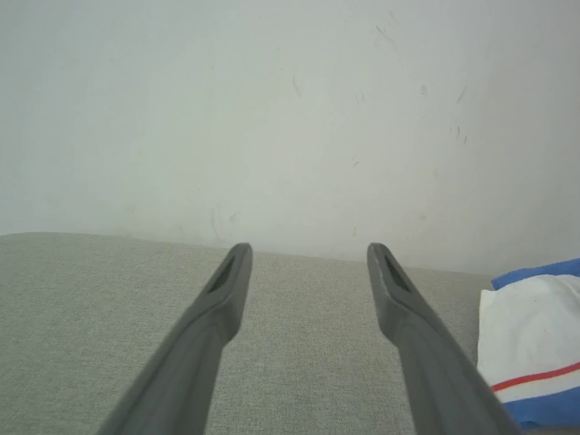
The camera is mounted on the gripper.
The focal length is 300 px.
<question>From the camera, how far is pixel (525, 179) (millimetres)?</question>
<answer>It's 513 mm away.</answer>
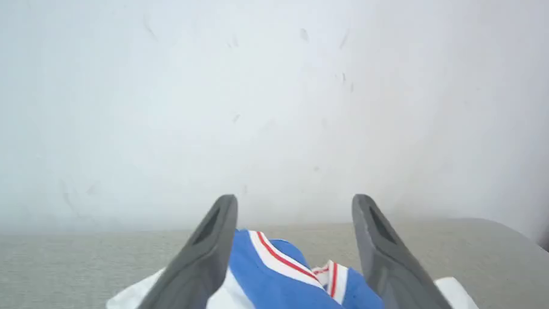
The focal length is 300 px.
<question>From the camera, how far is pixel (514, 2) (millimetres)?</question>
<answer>It's 468 mm away.</answer>
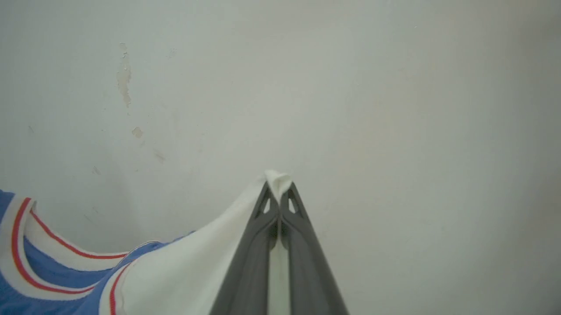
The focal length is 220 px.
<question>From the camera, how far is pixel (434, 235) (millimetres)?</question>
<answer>It's 364 mm away.</answer>
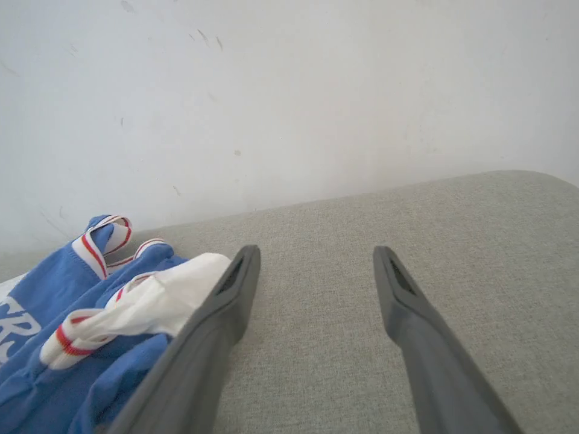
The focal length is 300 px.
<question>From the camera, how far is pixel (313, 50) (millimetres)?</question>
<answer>It's 391 mm away.</answer>
